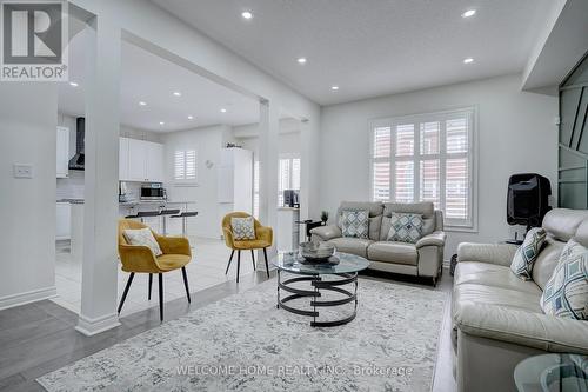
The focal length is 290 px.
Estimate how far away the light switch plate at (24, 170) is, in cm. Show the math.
Endpoints: (13, 171), (33, 171)
Real size: about 19.5 cm
Size in pixels = 33 - 13 = 20 px
Depth = focal length * real size / size in pixels = 290 * 19.5 / 20 = 282.8 cm
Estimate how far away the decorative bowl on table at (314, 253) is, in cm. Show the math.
Endpoints: (299, 251), (334, 252)
Real size: about 34.1 cm
Size in pixels = sqrt((334 - 299)^2 + (252 - 251)^2) = 35 px
Depth = focal length * real size / size in pixels = 290 * 34.1 / 35 = 282.5 cm
